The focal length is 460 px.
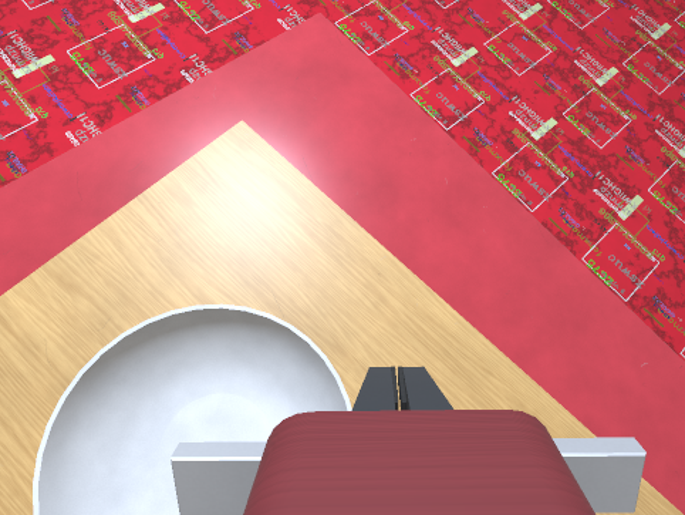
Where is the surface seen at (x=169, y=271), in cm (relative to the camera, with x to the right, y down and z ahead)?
(-13.9, 1.1, 38.1)

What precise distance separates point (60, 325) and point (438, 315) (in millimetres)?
295

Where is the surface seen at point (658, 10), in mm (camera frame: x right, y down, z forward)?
(1101, -857, 1532)

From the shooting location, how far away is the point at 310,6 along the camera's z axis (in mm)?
1402

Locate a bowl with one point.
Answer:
(135,433)

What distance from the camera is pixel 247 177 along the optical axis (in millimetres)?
417

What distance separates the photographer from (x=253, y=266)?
387 millimetres

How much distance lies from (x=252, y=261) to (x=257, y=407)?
0.387 ft

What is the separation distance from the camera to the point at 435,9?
144.3 cm

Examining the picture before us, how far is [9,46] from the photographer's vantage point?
126.3 cm

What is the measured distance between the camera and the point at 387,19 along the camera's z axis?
141.0 cm

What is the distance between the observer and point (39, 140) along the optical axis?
1.171 m

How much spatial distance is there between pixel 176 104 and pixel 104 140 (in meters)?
0.071

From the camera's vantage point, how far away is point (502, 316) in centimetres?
38.8
